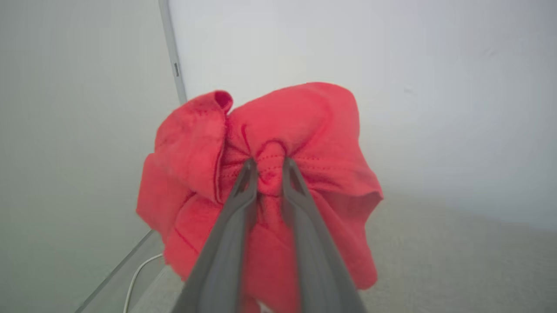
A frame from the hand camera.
What's the camera depth reading for the grey upright post at (172, 52)?
61.4 cm
how far away is pixel (464, 256) from the grey upright post at (172, 52)
79.6 cm
Estimate depth: pixel (320, 44).
47.6 cm
whats closer to the camera pixel (464, 256) or pixel (427, 14)
pixel (464, 256)
